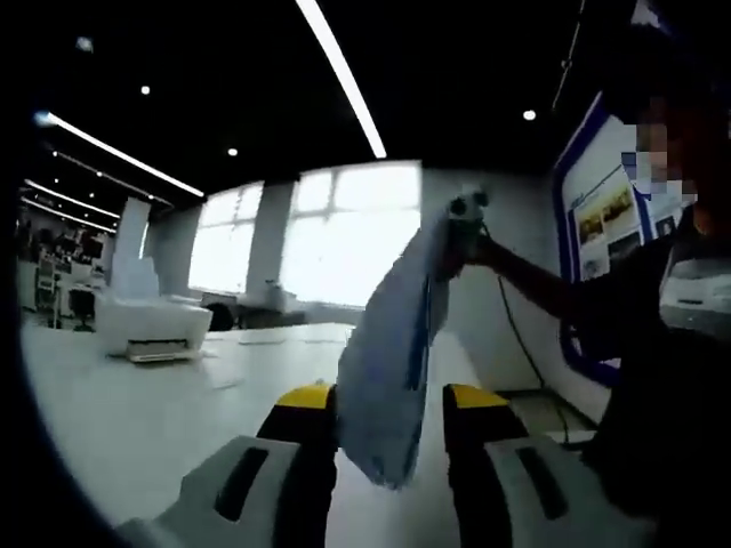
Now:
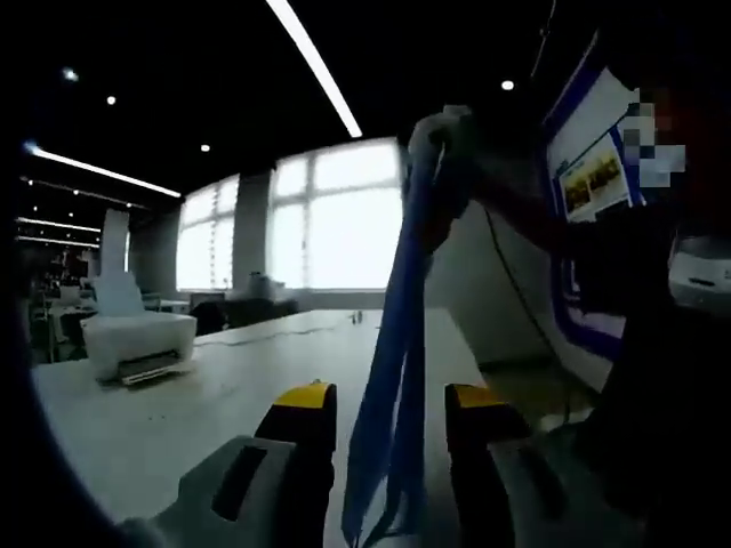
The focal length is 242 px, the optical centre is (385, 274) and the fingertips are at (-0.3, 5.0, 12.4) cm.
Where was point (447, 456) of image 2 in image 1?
[444, 457]
